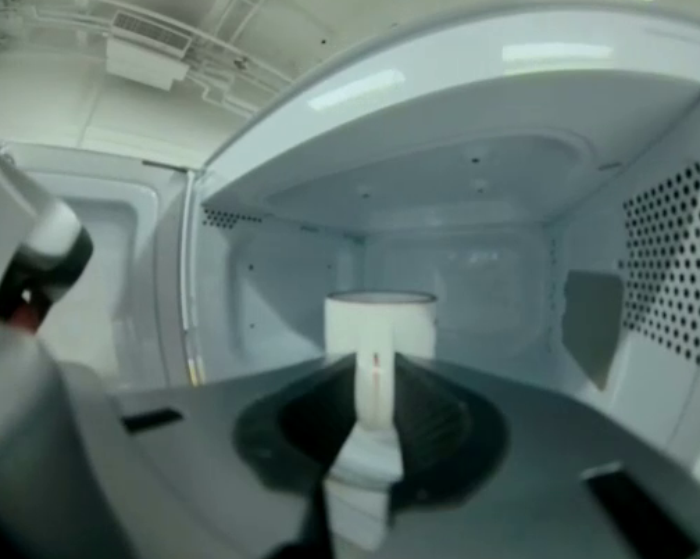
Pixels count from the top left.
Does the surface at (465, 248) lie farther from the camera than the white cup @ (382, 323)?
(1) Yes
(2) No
(1) Yes
